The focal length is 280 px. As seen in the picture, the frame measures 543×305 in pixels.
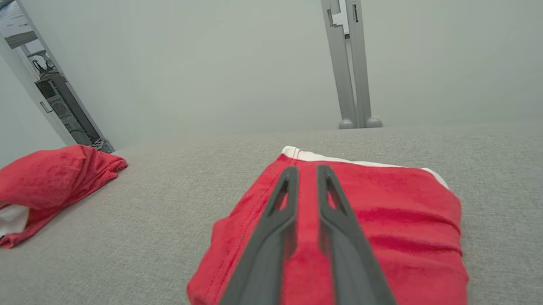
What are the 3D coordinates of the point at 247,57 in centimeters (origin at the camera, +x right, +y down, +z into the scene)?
(-6.2, -24.3, 73.3)

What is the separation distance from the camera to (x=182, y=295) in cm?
23.7

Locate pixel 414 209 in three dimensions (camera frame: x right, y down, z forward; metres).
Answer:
(0.096, 0.039, 0.181)

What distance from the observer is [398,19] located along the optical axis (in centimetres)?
54.8

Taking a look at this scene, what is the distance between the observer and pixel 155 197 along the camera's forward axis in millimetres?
380

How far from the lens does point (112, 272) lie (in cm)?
28.7

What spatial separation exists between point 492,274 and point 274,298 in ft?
0.628

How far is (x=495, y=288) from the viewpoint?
16.6 centimetres

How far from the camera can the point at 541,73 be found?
0.492 m

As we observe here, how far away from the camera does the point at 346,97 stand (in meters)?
0.688

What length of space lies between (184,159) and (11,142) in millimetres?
644

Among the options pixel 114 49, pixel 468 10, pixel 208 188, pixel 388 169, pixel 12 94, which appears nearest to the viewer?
pixel 388 169

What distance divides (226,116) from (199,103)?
0.094 m

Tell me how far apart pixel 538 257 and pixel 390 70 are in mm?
514

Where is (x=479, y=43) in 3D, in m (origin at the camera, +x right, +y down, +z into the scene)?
(0.406, -0.215, 0.510)

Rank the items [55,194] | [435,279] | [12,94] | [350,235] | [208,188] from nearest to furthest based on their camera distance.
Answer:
[350,235], [435,279], [208,188], [55,194], [12,94]

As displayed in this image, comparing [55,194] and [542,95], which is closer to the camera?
[55,194]

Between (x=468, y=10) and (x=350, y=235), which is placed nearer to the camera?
(x=350, y=235)

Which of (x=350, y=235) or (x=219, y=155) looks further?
(x=219, y=155)

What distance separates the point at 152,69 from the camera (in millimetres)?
881

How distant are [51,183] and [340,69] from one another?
577 mm

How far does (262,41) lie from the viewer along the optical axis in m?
0.694
